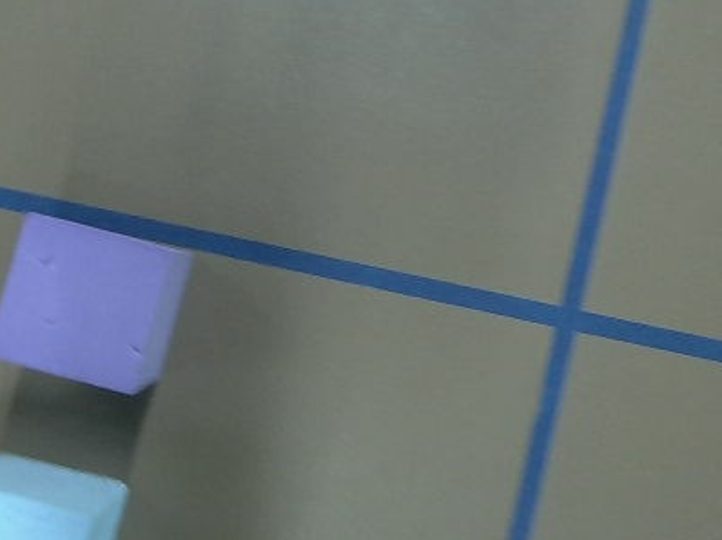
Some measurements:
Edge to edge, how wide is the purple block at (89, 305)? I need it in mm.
65 millimeters
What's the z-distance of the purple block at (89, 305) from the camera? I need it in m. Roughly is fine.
0.32 meters
